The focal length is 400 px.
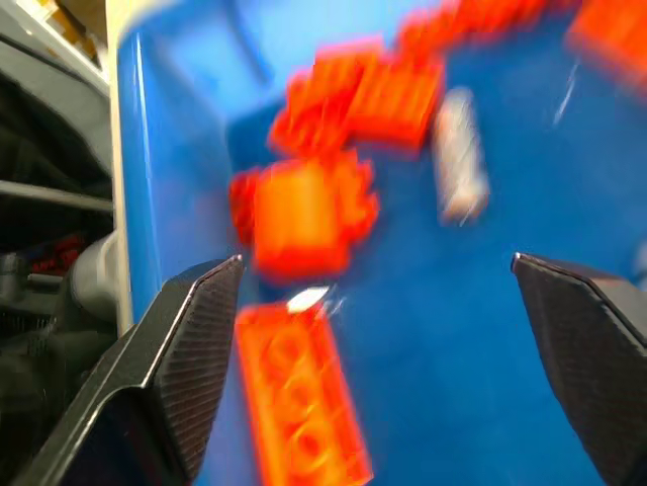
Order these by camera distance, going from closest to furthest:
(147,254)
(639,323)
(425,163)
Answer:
(639,323) → (147,254) → (425,163)

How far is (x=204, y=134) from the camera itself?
0.182 meters

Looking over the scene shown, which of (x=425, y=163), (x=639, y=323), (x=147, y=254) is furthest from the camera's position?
(x=425, y=163)

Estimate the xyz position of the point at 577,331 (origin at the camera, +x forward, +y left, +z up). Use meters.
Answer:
(0.074, -0.048, -0.017)

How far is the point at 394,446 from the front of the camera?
0.124 m

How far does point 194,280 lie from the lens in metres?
0.074

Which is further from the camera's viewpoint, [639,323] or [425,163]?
[425,163]

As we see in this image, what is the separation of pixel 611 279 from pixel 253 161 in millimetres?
154

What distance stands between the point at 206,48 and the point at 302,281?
11.2 centimetres

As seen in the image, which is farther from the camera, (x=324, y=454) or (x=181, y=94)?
(x=181, y=94)

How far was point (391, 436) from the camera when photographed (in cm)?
12.5

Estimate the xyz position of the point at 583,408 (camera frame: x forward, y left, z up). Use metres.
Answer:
(0.073, -0.049, -0.031)

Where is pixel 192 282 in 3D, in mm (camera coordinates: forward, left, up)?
(73, 23, -7)

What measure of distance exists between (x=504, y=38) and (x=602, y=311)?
152mm

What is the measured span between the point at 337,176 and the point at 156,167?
0.225 ft

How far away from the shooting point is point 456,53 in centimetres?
17.7

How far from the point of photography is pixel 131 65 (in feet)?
0.519

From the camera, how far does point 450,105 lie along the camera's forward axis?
16.6cm

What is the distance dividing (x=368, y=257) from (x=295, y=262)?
0.093 feet

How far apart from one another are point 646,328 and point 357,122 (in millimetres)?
133

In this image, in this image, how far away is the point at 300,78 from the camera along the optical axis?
0.606ft

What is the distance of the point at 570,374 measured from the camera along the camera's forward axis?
0.077m
